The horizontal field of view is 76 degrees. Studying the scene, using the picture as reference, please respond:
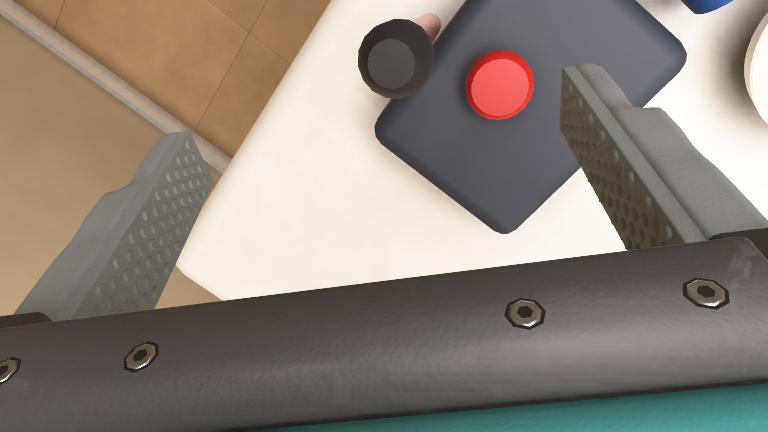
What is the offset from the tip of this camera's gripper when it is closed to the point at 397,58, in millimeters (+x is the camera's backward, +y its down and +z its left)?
(-11, -25, -8)

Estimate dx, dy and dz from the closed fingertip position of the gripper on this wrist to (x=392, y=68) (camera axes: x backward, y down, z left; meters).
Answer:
(-0.013, -0.022, -0.006)

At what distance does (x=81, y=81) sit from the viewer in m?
1.279

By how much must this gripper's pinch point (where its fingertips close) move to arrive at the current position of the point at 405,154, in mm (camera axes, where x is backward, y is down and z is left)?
(-216, -19, -19)

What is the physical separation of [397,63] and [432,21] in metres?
0.128

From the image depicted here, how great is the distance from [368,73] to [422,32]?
0.024 meters

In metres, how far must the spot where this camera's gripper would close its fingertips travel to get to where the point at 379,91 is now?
0.027

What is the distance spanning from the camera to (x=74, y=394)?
0.063m

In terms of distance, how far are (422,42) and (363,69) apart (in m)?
0.022

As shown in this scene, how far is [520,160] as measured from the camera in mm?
354

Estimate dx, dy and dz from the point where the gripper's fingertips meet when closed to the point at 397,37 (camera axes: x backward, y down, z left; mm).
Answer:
(-9, -31, -8)

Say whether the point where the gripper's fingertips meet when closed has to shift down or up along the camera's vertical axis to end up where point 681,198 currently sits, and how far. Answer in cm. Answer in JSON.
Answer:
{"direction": "down", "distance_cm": 2.4}

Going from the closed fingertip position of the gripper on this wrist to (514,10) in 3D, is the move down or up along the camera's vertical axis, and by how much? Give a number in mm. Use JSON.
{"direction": "up", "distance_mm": 105}

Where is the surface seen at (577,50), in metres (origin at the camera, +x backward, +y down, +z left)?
(-0.318, -0.107, -0.125)

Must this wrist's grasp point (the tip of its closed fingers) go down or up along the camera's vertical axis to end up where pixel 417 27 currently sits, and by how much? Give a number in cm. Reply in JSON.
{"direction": "up", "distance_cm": 3.8}

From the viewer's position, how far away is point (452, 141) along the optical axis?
1.168ft

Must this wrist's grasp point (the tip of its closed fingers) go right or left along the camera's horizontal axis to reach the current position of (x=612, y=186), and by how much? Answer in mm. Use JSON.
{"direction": "right", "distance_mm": 54}

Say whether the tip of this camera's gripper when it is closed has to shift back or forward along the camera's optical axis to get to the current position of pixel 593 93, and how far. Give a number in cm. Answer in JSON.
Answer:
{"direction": "back", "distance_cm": 2.7}

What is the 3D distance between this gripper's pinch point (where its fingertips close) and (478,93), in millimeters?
188

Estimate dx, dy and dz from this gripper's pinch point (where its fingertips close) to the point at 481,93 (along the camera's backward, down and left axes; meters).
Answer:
(-0.168, -0.053, -0.066)
